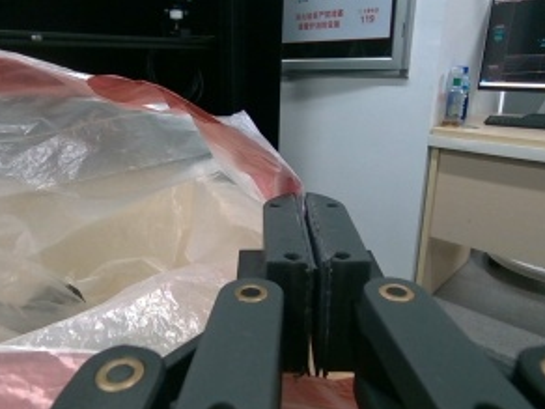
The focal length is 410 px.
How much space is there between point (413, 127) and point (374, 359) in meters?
1.52

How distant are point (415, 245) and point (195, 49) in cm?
114.2

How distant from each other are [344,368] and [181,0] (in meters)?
1.62

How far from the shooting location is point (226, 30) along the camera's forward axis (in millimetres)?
1529

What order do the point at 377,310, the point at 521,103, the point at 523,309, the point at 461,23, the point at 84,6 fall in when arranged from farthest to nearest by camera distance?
the point at 521,103 → the point at 523,309 → the point at 461,23 → the point at 84,6 → the point at 377,310

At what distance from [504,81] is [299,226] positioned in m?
1.82

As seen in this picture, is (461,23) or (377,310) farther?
(461,23)

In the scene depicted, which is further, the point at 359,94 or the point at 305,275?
the point at 359,94

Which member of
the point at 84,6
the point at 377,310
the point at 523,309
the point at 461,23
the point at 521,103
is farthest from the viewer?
the point at 521,103

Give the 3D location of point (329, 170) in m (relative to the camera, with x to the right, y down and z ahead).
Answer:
(0.246, -0.147, 1.771)

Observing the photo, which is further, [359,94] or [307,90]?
[307,90]

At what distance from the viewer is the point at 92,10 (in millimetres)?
1281

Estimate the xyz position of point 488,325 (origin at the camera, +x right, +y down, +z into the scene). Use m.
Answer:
(0.816, 0.460, 1.546)

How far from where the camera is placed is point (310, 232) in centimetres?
9.9

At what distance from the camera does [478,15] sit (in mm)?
1514

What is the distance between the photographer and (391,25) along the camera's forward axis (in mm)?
1420

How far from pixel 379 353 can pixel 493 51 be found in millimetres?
1864

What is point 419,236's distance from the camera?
157.8 cm

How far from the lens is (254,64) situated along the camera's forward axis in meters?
1.57

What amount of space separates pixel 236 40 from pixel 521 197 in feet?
3.74

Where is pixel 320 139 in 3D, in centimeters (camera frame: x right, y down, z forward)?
(20.5, -28.3, 175.8)

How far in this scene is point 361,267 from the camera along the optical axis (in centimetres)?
8.1

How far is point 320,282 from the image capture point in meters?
0.08
